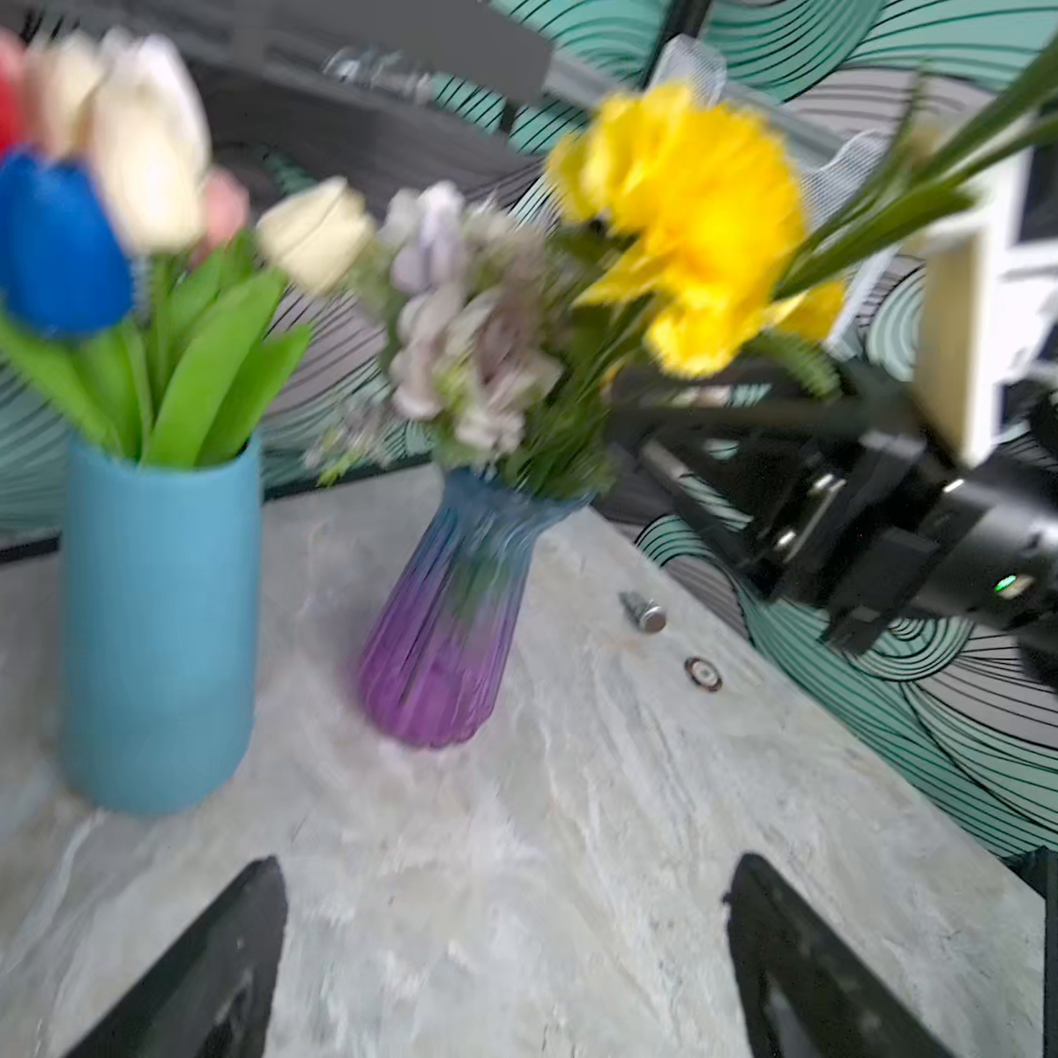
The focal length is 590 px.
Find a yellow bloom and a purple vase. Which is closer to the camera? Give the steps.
Yellow bloom: pixel (678, 170), depth ≈ 14.8 cm
Purple vase: pixel (437, 648), depth ≈ 38.4 cm
Depths: 14.8 < 38.4
Closer to the camera: yellow bloom
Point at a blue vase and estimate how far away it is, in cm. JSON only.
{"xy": [160, 531], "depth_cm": 23.8}
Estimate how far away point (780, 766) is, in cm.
54.7
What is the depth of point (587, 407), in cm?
25.0
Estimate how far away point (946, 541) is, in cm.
17.2
